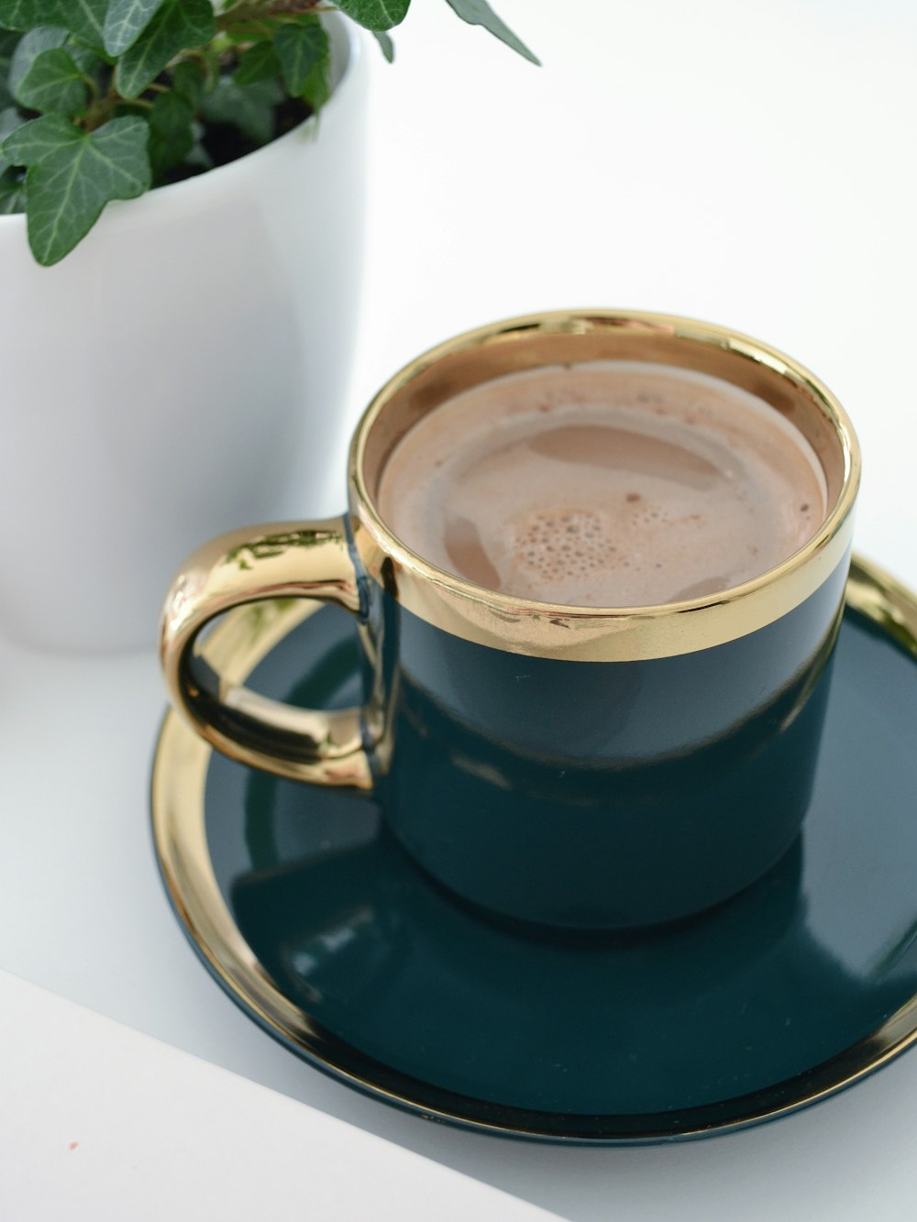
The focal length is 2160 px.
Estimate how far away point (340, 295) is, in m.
0.397
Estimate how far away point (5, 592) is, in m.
0.413
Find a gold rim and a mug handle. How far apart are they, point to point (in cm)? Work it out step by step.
Gold rim: pixel (602, 622), depth ≈ 30.9 cm
Mug handle: pixel (240, 705), depth ≈ 36.5 cm
Difference across the image ≈ 5.9 cm
Depth difference = 36.5 − 30.9 = 5.6 cm
Straight-line distance = √(difference across the image² + depth difference²) = √(5.9² + 5.6²) = 8.1 cm
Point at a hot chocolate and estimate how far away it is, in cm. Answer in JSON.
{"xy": [603, 487], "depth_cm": 37.0}
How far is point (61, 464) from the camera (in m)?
0.379
